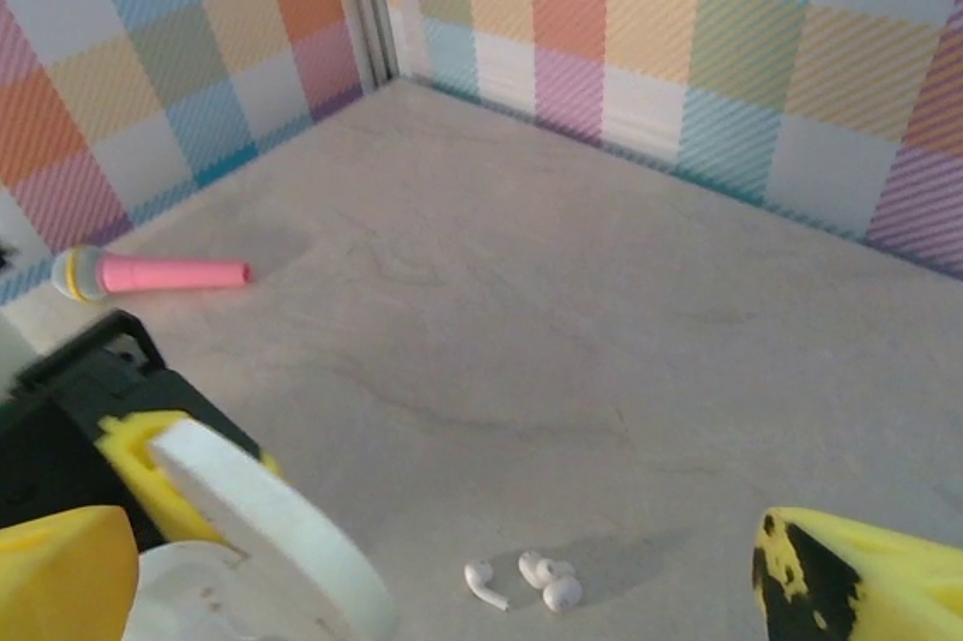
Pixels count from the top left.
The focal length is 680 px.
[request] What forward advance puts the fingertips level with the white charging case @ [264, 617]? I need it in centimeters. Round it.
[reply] roughly 2 cm
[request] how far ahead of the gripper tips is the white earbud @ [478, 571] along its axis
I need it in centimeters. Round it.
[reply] roughly 21 cm
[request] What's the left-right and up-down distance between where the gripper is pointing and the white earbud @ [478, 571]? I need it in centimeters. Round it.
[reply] 2 cm right; 24 cm down
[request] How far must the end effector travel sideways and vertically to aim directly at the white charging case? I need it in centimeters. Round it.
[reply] 3 cm left; 4 cm down
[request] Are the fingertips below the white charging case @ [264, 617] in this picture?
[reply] no
